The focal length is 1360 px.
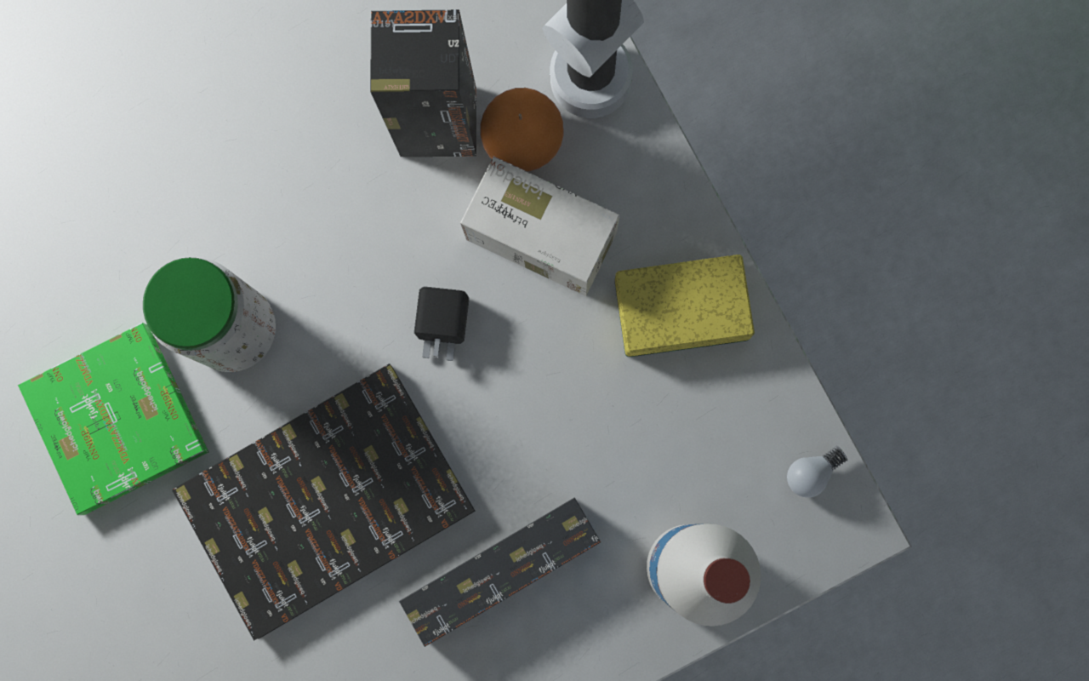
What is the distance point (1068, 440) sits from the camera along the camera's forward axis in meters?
1.87

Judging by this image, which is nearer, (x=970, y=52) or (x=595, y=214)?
(x=595, y=214)

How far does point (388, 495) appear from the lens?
1.21m

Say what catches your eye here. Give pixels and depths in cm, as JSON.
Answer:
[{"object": "bottle", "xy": [704, 573], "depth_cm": 92.6}, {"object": "box", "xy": [499, 572], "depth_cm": 117.7}]

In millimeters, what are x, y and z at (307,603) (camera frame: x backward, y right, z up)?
(-1196, -208, -232)

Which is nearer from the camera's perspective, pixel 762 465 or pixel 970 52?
pixel 762 465

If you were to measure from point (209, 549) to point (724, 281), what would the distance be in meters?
0.52

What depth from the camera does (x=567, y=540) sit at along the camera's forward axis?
1.18 m

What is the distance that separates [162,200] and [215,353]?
0.21m

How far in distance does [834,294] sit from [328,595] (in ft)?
3.17

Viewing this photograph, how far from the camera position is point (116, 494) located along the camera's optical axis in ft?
3.97

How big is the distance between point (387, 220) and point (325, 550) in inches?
12.03

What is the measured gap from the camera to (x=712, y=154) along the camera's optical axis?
1932 millimetres

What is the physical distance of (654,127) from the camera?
126.7 centimetres

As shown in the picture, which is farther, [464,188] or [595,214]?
[464,188]

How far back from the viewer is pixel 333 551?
1.20 metres

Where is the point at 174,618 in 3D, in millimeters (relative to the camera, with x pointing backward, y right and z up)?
(-1215, -330, -248)

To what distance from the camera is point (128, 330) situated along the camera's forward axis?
48.42 inches
